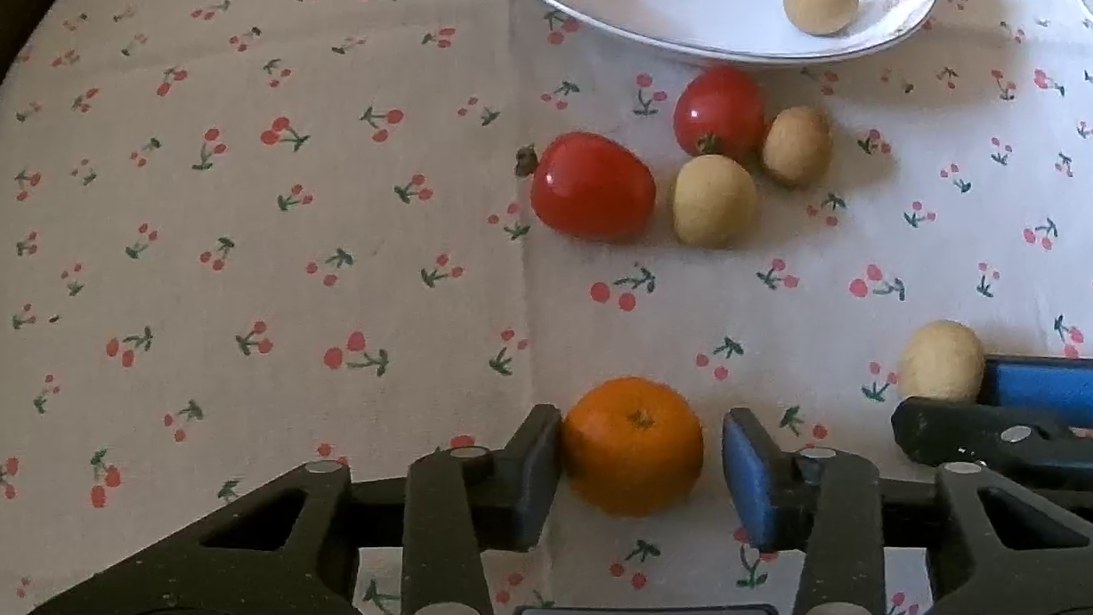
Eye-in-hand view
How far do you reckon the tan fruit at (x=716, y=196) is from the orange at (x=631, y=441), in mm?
79 mm.
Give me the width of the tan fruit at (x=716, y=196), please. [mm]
25 mm.
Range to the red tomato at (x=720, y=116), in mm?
200 mm.
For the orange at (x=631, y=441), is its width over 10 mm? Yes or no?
Yes.
